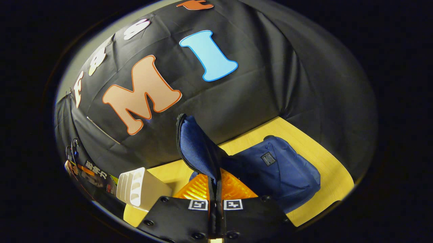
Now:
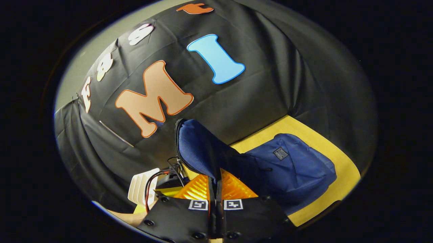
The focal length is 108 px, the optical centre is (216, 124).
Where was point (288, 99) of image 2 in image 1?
[280, 100]
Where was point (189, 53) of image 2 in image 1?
[181, 48]
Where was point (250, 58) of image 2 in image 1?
[244, 56]
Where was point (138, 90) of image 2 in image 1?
[126, 86]
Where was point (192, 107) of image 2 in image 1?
[180, 104]
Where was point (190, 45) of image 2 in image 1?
[183, 40]
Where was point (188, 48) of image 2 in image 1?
[180, 43]
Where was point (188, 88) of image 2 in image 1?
[177, 84]
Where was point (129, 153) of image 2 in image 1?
[115, 150]
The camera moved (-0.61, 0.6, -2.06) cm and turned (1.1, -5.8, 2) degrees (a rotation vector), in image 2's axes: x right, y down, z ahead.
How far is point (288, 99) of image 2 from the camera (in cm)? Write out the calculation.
Same point in image 1: (280, 100)
Lens distortion: too large to triangulate
Depth ≈ 45.6 cm
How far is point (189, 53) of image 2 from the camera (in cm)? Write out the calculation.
Same point in image 1: (181, 48)
Lens distortion: too large to triangulate
Depth ≈ 34.9 cm
